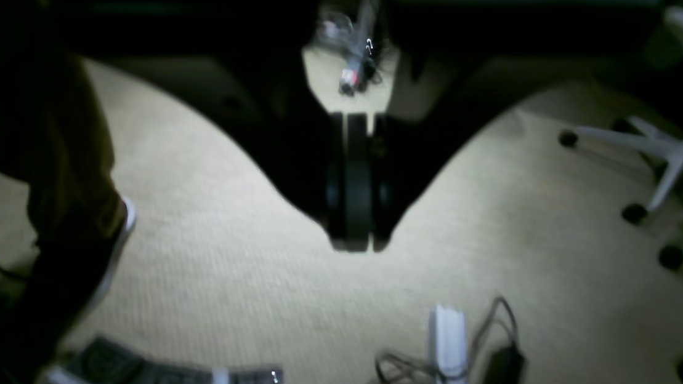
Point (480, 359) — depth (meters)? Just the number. 0.681
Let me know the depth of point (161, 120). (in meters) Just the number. 0.971
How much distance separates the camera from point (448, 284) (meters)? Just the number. 0.788
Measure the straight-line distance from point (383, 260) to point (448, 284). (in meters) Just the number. 0.164
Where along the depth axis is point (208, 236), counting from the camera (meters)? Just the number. 0.757
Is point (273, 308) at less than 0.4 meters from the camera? no
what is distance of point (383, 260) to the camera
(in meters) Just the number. 0.797
